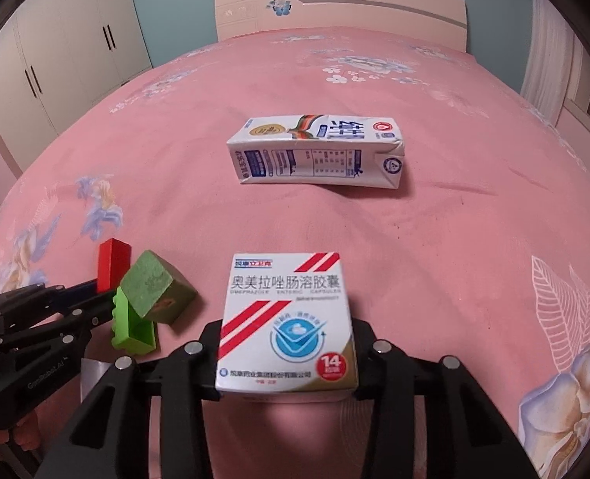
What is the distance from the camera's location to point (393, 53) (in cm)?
56.4

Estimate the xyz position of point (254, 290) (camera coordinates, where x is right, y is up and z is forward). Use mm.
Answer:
(-14, -18, 85)

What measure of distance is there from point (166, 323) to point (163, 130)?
0.272 metres

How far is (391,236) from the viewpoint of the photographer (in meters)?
0.140

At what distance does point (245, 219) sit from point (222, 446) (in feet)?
0.447

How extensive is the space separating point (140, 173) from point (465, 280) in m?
0.291

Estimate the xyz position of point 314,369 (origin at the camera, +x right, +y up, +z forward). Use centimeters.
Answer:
(0.6, -4.0, 6.6)

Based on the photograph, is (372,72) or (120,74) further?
(120,74)

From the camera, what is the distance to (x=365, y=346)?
0.261ft

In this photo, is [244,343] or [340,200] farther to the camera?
[340,200]

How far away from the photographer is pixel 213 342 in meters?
0.079

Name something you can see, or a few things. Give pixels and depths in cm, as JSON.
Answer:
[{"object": "medicine box", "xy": [285, 301], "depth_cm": 8.2}, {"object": "milk carton", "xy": [317, 153], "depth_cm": 15.0}]

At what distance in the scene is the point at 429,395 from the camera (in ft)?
0.202

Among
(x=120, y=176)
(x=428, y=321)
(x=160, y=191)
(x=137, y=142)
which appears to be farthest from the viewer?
(x=137, y=142)

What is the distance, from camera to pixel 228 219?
158 mm

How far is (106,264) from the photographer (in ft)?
0.422

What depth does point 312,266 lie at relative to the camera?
9.2cm

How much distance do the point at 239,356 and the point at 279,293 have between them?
27 millimetres
